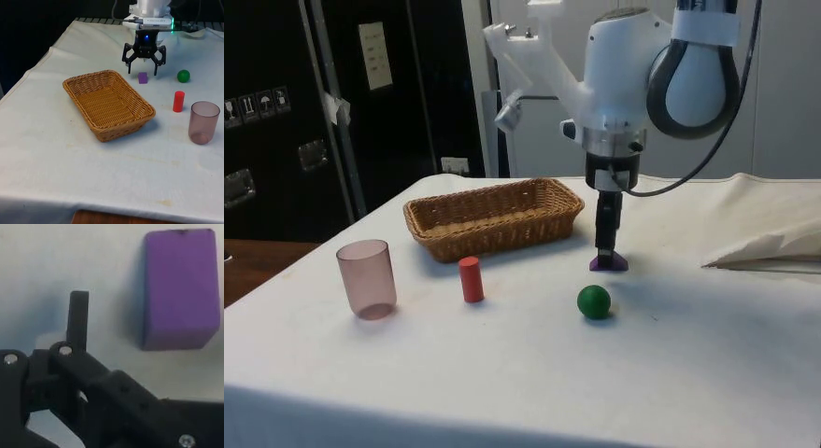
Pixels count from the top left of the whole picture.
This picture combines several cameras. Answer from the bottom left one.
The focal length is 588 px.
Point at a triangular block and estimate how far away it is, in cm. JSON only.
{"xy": [179, 289], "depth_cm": 23.6}
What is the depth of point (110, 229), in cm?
24.1
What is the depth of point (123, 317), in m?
0.27
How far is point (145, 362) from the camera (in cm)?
28.2
